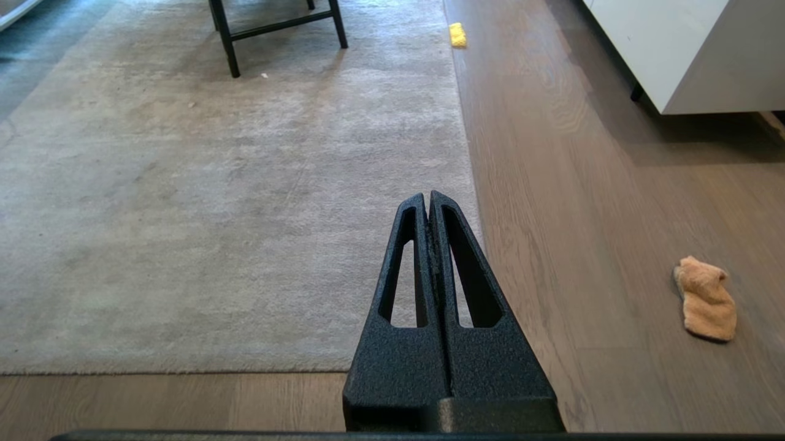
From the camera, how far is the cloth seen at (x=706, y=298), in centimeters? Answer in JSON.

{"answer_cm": 75}

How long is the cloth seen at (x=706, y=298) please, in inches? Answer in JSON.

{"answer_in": 6}

